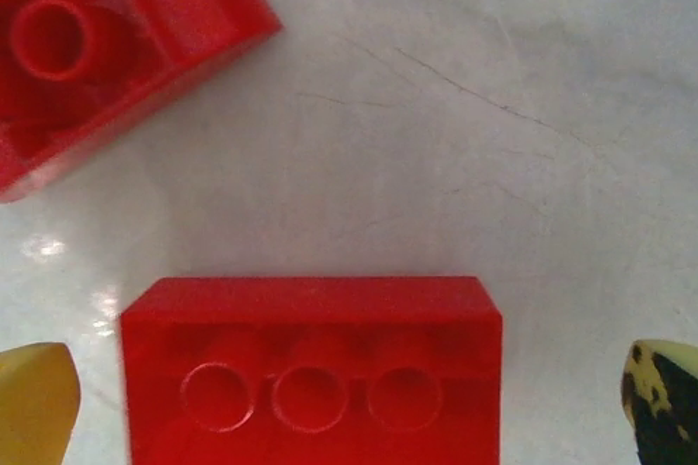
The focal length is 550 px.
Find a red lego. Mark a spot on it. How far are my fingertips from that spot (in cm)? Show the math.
Where the fingertips would meet: pixel (348, 371), depth ≈ 9.3 cm
Red lego: pixel (341, 382), depth ≈ 9.0 cm
Forward = object depth - fingertip depth = 9.0 - 9.3 = -0.3 cm
Right of the fingertips ≈ -0.1 cm
Down from the fingertips ≈ 0.1 cm
Straight-line distance = sqrt(forward^2 + right^2 + down^2) = sqrt((-0.3)^2 + (-0.1)^2 + 0.1^2) = 0.3 cm
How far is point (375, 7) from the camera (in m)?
0.107
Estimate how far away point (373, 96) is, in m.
0.109
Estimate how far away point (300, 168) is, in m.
0.111
